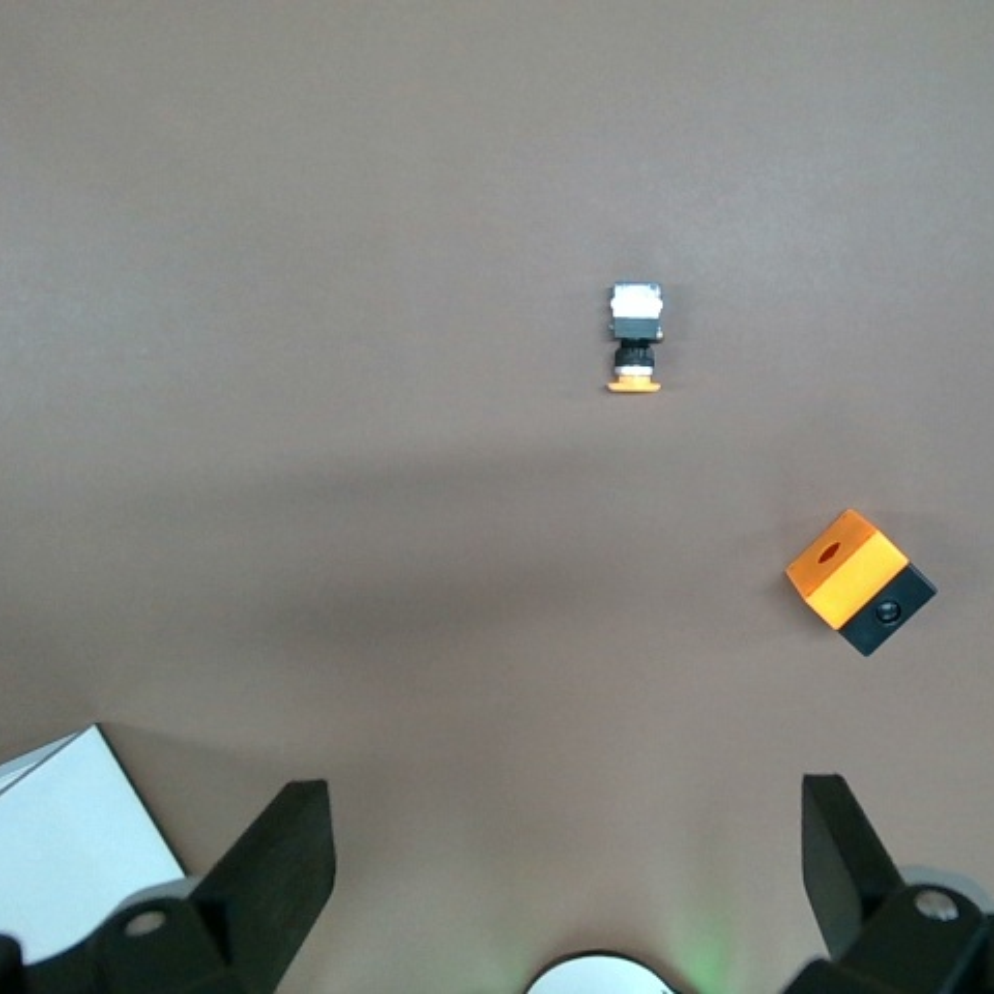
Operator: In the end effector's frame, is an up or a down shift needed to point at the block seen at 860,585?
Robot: down
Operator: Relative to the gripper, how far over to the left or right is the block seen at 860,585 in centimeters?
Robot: right by 18 cm
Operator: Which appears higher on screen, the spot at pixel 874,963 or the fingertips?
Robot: the fingertips
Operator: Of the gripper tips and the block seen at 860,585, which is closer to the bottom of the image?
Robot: the gripper tips
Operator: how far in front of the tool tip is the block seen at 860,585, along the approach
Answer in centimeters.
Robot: 39 cm
